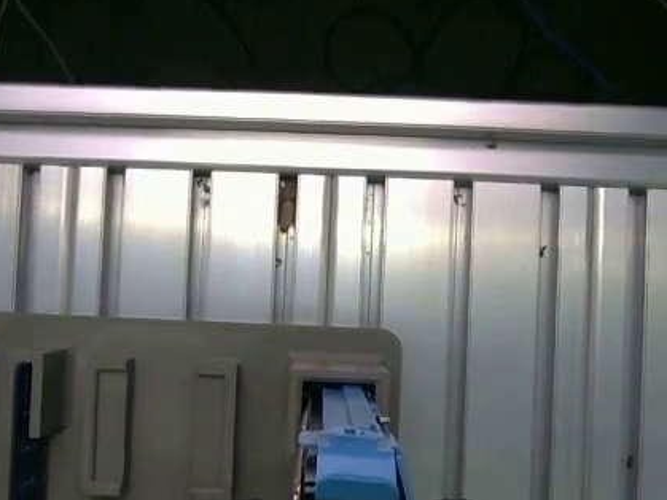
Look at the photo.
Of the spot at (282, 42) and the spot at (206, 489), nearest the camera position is the spot at (206, 489).
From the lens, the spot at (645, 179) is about 11.6 inches away.
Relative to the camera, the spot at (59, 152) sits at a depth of 11.4 inches.
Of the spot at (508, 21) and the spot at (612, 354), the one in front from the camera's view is the spot at (612, 354).
